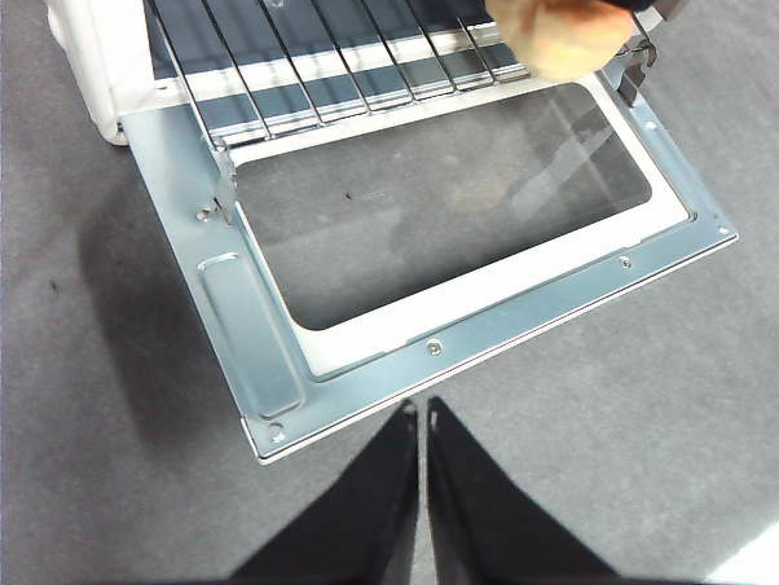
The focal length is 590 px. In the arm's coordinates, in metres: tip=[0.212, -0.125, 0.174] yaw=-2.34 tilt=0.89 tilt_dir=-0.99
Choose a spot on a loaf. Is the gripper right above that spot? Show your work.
Loaf: at (562, 26)
Spot straight below the gripper: (335, 498)
Error right in the picture ≈ 0.066 m
Error up in the picture ≈ 0.168 m
Picture right, in the arm's axes = (cos(yaw), sin(yaw)) = (cos(-2.34), sin(-2.34)) = (-0.696, -0.718)
Picture up, in the arm's axes = (-sin(yaw), cos(yaw)) = (0.718, -0.696)
Move = error right × picture right + error up × picture up = 0.066 × (-0.696, -0.718) + 0.168 × (0.718, -0.696) = (0.075, -0.164) m
Target = tip + move = (0.212, -0.125) + (0.075, -0.164) = (0.287, -0.289) m
Length of the move = √(0.075² + (-0.164)²) = 0.180 m
Lined up (within 0.02 m)? 0.180 ≥ 0.02, so no
